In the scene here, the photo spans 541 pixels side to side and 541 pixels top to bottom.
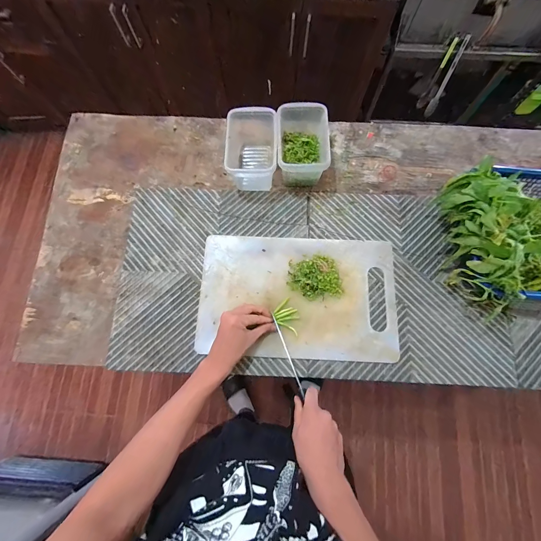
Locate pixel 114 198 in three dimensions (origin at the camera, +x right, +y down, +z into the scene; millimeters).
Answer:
(-365, -169, 658)

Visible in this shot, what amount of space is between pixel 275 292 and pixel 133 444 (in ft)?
1.120

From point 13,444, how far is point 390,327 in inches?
71.08

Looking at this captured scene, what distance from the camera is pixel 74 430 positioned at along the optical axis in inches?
53.09

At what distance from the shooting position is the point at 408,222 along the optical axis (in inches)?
24.24

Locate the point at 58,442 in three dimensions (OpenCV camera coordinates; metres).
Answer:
(-1.006, 0.817, 1.331)

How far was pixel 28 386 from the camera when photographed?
4.573 ft

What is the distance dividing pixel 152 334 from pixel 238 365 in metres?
0.185

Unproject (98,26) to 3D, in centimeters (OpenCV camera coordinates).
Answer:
(-67.6, -96.0, 110.5)

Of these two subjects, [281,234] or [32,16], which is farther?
[32,16]

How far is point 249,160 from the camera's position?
0.663 m

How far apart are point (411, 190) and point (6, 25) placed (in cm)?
166.3

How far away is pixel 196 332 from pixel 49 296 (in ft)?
1.080

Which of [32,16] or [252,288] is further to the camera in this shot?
[32,16]

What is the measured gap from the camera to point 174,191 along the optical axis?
0.650 meters

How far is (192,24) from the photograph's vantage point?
1119 millimetres

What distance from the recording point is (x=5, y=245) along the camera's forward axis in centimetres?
156.9

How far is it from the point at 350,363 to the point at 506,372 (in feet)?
0.959

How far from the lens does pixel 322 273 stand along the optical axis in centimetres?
57.5

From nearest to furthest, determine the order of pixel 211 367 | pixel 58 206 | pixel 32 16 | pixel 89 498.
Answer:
1. pixel 89 498
2. pixel 211 367
3. pixel 58 206
4. pixel 32 16

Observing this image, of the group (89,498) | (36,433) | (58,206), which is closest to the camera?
(89,498)

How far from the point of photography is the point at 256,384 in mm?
1369

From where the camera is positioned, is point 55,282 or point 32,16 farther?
point 32,16
